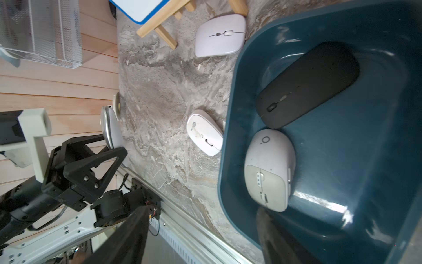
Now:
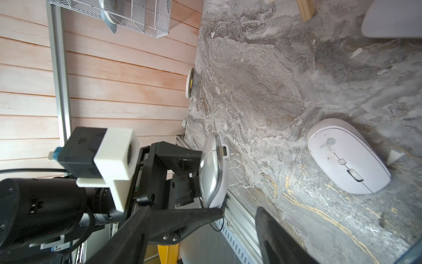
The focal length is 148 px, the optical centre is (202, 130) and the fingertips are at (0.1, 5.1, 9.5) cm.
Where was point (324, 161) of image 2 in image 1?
[195, 139]
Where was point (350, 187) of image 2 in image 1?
[210, 151]
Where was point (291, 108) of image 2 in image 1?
[180, 109]
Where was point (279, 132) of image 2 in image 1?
[178, 129]
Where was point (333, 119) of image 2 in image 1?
[197, 110]
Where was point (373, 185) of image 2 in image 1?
[218, 145]
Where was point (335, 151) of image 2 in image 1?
[197, 130]
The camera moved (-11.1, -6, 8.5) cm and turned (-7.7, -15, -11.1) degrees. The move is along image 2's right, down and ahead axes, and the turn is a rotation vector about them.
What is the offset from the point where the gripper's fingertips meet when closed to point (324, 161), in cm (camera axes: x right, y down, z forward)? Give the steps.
Same point in image 1: (195, 139)
Lens distortion: small
With the camera's turn undone = (195, 139) rotated by (7.7, 15, 11.1) degrees = (234, 121)
Disparity in x = 234 − 324 = -90 px
Pixels from centre = 234 − 202 = 32 px
Depth = (focal length × move right − pixels from centre × move ahead) / disparity = (148 × (-11.1) − 32 × 8.5) / (-90) = (-1642.8 − 272) / (-90) = -1914.8 / (-90) = 21.3 cm
Right of the camera ≈ 17.7 cm
Down from the camera ≈ 4.2 cm
From the fingertips = (right, down, depth) − fingertips = (17.7, 4.2, 21.3) − (0.1, 5.1, 9.5) = (17.6, -0.9, 11.8) cm
Between the fingers? no
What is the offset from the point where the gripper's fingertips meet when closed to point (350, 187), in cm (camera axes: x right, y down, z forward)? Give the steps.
Same point in image 1: (210, 151)
Lens distortion: small
With the camera's turn undone = (210, 151) rotated by (7.7, 15, 11.1) degrees = (247, 137)
Disparity in x = 247 − 350 = -103 px
Pixels from centre = 247 − 202 = 45 px
Depth = (focal length × move right − pixels from centre × move ahead) / disparity = (148 × (-11.1) − 45 × 8.5) / (-103) = (-1642.8 − 382.5) / (-103) = -2025.3 / (-103) = 19.7 cm
Right of the camera ≈ 19.8 cm
Down from the camera ≈ 7.1 cm
From the fingertips = (right, down, depth) − fingertips = (19.8, 7.1, 19.7) − (0.1, 5.1, 9.5) = (19.7, 2.0, 10.2) cm
Between the fingers? no
